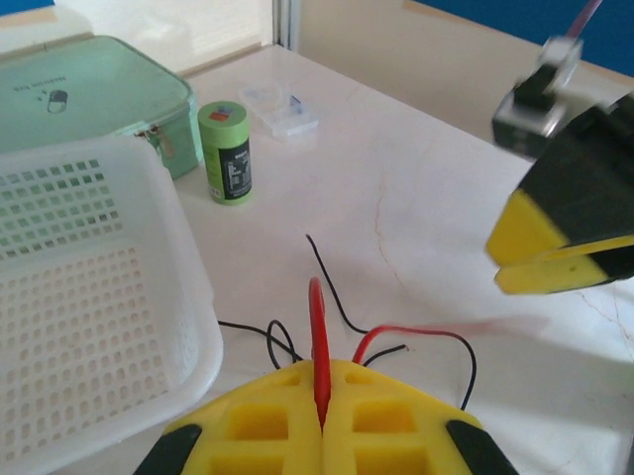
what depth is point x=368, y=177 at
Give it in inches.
I'd say 19.9 inches.
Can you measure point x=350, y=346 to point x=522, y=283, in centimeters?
I get 15.4 centimeters.
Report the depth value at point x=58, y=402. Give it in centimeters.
29.2 centimeters, roughly.
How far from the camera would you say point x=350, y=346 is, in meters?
It's roughly 0.349 meters from the lens.
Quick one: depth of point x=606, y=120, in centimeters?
It's about 17.6 centimeters away.
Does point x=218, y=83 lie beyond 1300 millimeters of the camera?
Nope
